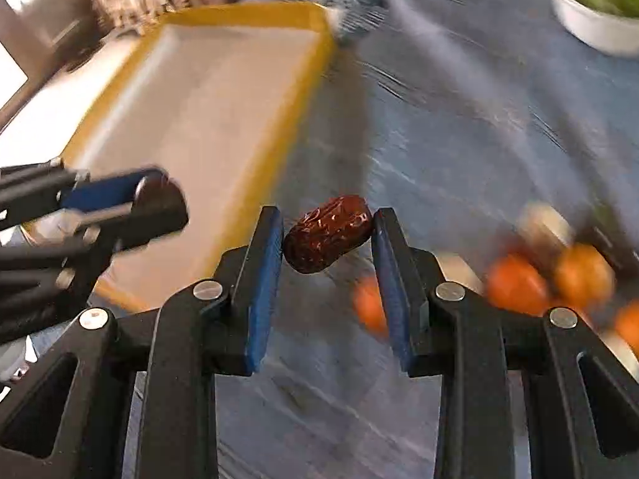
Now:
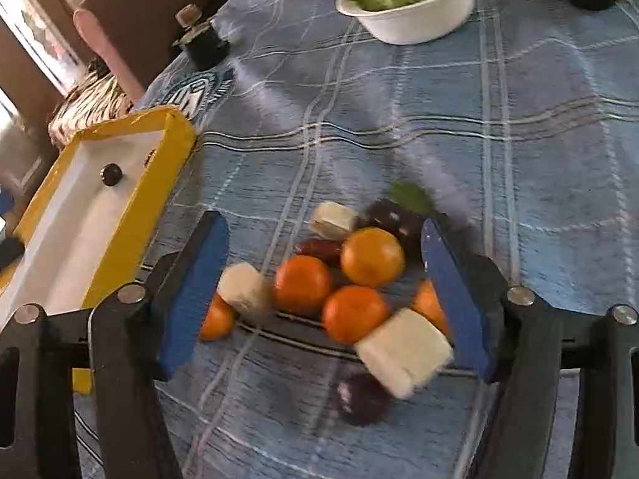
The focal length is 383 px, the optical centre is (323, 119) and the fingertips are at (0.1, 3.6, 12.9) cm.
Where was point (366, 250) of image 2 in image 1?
[592, 272]
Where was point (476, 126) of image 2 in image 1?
out of view
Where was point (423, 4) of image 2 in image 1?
[629, 21]
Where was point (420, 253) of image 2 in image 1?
[620, 282]
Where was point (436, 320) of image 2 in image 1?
[635, 349]
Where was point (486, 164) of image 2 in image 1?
out of view
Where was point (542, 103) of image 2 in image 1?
out of view
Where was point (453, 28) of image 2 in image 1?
out of view
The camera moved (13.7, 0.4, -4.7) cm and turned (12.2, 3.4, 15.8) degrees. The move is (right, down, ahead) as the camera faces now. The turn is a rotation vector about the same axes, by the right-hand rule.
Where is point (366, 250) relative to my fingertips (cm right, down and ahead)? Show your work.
Match in image 1: (592, 272)
Lens distortion: too large to triangulate
Estimated depth ≈ 19.8 cm
Right of the camera ≈ 2.4 cm
Down from the camera ≈ 7.1 cm
Offset = (right, down, depth) - fingertips = (2.4, 7.1, 19.8) - (0.1, 3.6, 12.9) = (2.3, 3.5, 6.9) cm
Between the fingers? no
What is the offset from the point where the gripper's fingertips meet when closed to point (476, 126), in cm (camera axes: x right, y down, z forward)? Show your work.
Match in image 1: out of view, so can't triangulate
Estimated depth ≈ 25.6 cm
Right of the camera ≈ 10.9 cm
Down from the camera ≈ 0.5 cm
Offset = (right, down, depth) - fingertips = (10.9, 0.5, 25.6) - (0.1, 3.6, 12.9) = (10.8, -3.1, 12.7) cm
Between the fingers? no
